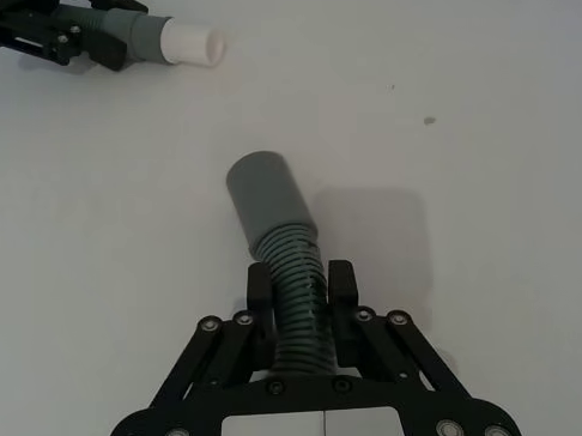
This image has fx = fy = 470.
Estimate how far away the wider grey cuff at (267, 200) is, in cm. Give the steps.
True span ≈ 2.7 cm
Endpoints: (237, 213), (298, 188)
Span in pixels = sqrt((298 - 237)^2 + (213 - 188)^2) = 66 px
Depth = focal length * true span / span in pixels = 470 * 2.7 / 66 = 19.2 cm
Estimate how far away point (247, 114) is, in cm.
24.3
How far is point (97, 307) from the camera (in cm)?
21.2
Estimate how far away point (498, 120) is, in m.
0.21
